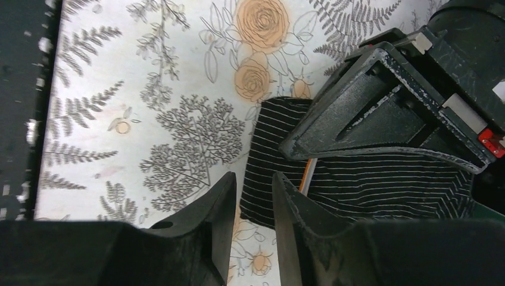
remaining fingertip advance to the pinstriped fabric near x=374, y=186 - 31 millimeters
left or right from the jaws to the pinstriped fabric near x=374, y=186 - right
